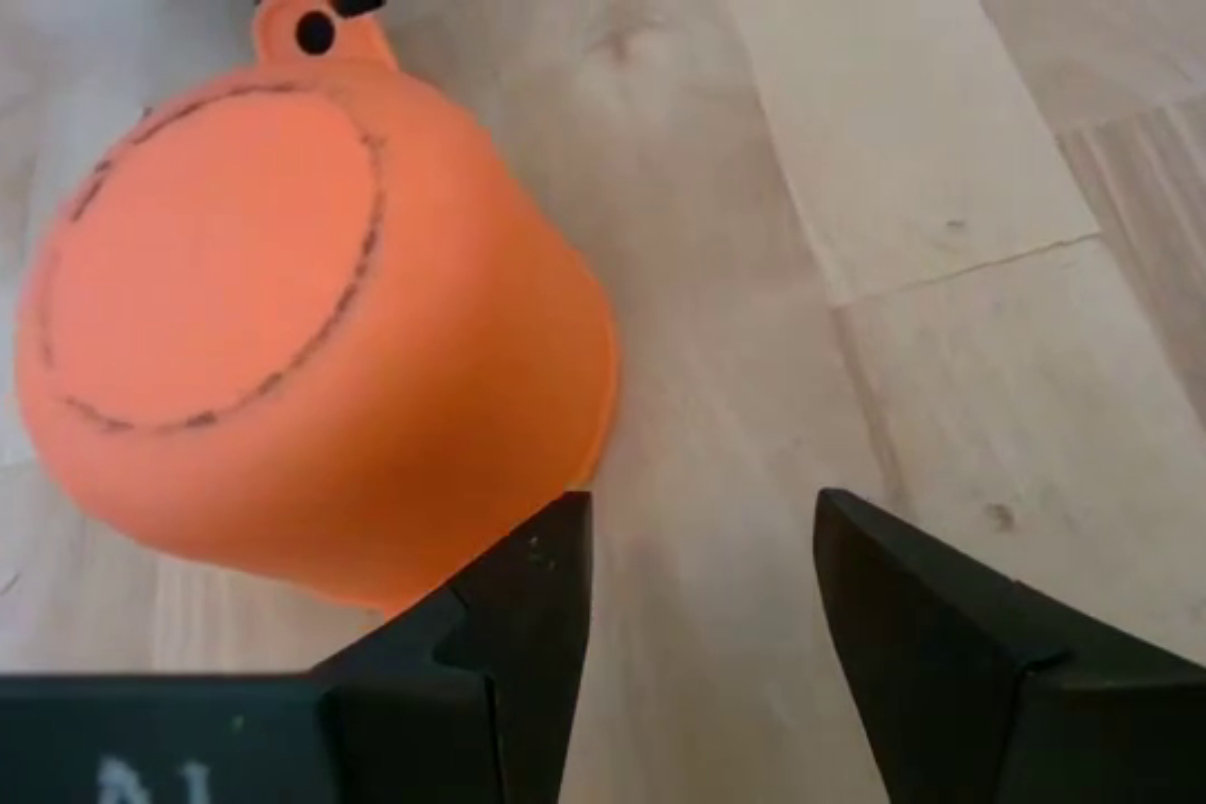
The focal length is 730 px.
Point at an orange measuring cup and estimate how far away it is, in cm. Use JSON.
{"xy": [313, 360], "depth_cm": 8.2}
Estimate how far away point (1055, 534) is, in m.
0.11
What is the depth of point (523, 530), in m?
0.09
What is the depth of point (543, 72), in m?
0.16
